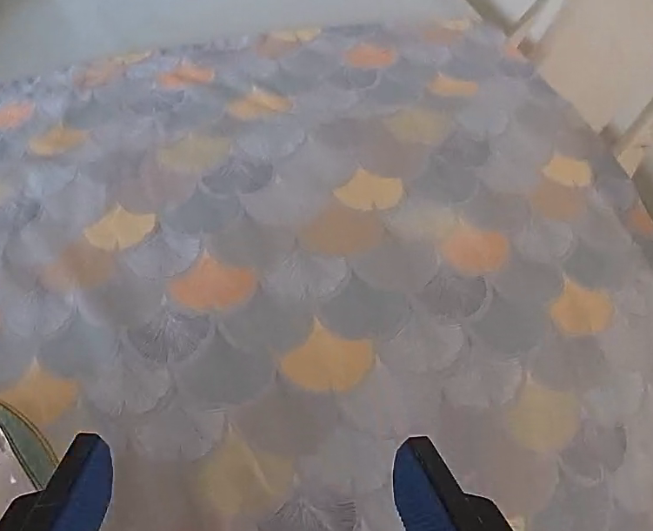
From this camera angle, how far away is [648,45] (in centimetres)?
49.0

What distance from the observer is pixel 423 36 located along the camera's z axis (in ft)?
1.87

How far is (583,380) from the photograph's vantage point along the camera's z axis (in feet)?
1.09

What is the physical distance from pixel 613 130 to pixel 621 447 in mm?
374

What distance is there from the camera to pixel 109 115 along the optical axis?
18.47 inches

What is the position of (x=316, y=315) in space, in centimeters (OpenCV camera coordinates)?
(-0.7, 3.3, 35.0)

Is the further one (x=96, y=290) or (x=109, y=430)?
(x=96, y=290)

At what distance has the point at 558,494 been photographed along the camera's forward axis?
286mm

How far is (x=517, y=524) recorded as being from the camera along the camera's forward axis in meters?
0.28

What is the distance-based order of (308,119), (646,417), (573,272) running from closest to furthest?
(646,417) < (573,272) < (308,119)

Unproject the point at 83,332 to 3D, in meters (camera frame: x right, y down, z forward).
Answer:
(-0.163, 0.044, 0.332)

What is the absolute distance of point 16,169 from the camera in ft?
1.39

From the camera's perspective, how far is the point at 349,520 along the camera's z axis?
0.28 m

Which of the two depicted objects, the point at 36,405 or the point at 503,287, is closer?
the point at 36,405

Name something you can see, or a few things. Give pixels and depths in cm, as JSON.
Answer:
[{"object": "patterned cloth", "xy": [242, 256], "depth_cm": 37.5}]

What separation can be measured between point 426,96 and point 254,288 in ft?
0.89

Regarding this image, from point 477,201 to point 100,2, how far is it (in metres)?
0.56

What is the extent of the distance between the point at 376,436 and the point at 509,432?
8.5 cm
